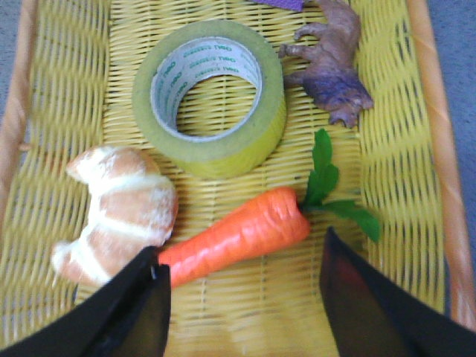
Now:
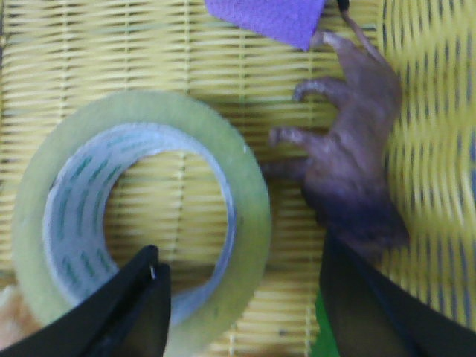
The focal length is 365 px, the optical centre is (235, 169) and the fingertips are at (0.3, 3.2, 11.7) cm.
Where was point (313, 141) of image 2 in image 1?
[307, 49]
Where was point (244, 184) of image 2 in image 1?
[266, 59]
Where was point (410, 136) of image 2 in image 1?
[368, 46]
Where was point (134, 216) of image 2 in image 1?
[194, 117]
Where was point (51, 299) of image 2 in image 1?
[157, 130]
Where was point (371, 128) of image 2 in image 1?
[342, 39]
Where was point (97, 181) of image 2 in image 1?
[174, 87]
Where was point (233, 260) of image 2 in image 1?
[262, 98]
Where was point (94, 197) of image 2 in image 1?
[172, 99]
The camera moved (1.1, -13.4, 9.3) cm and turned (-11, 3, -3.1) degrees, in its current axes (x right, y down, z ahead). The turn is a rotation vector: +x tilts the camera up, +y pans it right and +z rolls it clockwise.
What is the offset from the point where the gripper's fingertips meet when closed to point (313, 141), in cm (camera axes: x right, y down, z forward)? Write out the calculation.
Match in image 1: (307, 49)
Lens distortion: small
Corrected for the turn = (307, 49) rotated by (11, -3, 3.1) degrees = (301, -29)
Shift in y = -29 - 141 = -170 px
Pixels from centre = -29 - 169 = -198 px
Depth = (focal length * move down - pixels from centre * move ahead) / shift = (365 * (-13.4) - (-198) * 9.3) / (-170) = (-4891 - (-1841.4)) / (-170) = -3049.6 / (-170) = 17.9 cm
Right of the camera = (x - centre x) * depth / focal length = (313 - 235) * 17.9 / 365 = 3.8 cm
Down from the camera = (y - centre y) * depth / focal length = (141 - 169) * 17.9 / 365 = -1.4 cm
From the fingertips = (right, down, depth) - fingertips = (3.8, -1.4, 17.9) - (0.3, 3.2, 11.7) = (3.5, -4.6, 6.2) cm
Would the fingertips close on that exact spot? no
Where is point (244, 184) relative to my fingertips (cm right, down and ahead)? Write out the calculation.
Match in image 1: (266, 59)
Lens distortion: small
Corrected for the turn = (266, 59) rotated by (11, -3, 3.1) degrees = (257, -21)
Shift in y = -21 - 184 = -205 px
Pixels from centre = -21 - 169 = -190 px
Depth = (focal length * move down - pixels from centre * move ahead) / shift = (365 * (-13.4) - (-190) * 9.3) / (-205) = (-4891 - (-1767)) / (-205) = -3124 / (-205) = 15.2 cm
Right of the camera = (x - centre x) * depth / focal length = (244 - 235) * 15.2 / 365 = 0.4 cm
Down from the camera = (y - centre y) * depth / focal length = (184 - 169) * 15.2 / 365 = 0.6 cm
From the fingertips = (right, down, depth) - fingertips = (0.4, 0.6, 15.2) - (0.3, 3.2, 11.7) = (0.1, -2.6, 3.5) cm
Would the fingertips close on that exact spot? no
